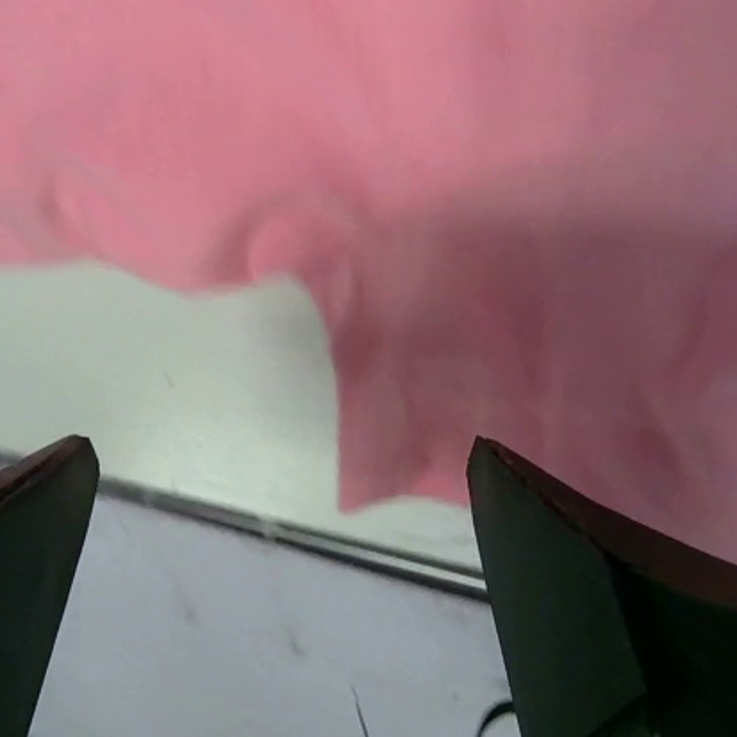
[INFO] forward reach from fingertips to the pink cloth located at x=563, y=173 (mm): 60
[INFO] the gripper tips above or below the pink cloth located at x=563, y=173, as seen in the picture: below
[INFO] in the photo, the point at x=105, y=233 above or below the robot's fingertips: above
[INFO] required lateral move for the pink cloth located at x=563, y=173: right
